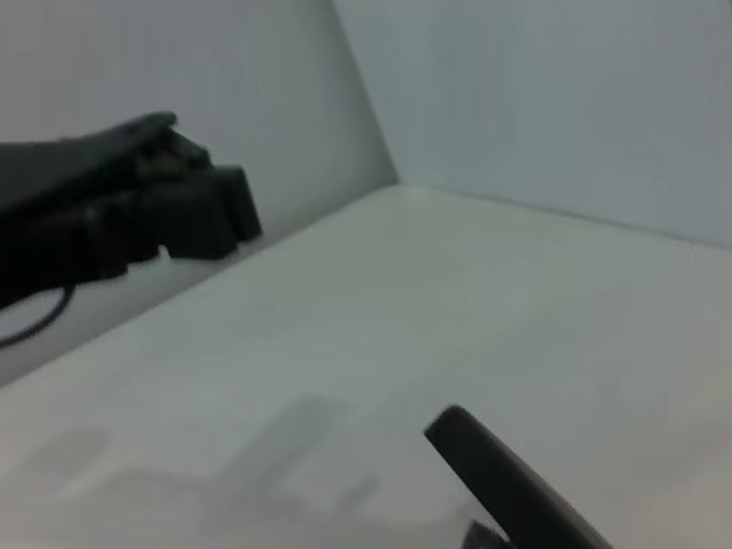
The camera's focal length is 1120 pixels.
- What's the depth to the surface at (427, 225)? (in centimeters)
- about 79.9cm
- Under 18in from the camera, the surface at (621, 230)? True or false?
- false
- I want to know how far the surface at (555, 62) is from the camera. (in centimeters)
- about 66.0cm
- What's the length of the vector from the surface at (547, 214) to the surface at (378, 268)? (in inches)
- about 4.6in
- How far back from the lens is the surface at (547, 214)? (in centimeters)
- about 74.5cm
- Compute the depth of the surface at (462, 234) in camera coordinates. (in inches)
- about 29.9in
